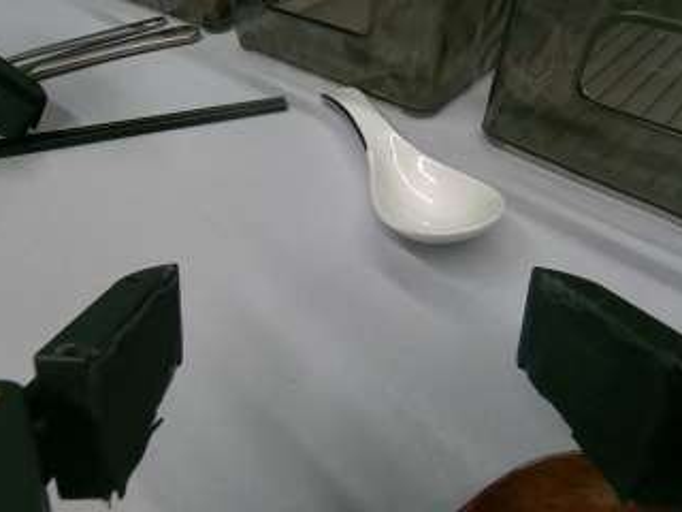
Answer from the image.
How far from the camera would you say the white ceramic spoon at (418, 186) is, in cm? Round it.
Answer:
~18 cm.
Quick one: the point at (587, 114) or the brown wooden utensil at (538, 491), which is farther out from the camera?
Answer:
The point at (587, 114).
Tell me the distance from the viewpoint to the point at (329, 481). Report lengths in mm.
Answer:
~121 mm.
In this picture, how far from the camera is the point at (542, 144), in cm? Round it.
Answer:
~20 cm.
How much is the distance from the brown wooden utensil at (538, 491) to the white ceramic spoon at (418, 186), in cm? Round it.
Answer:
~11 cm.
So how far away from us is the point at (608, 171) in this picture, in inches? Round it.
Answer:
~7 in.
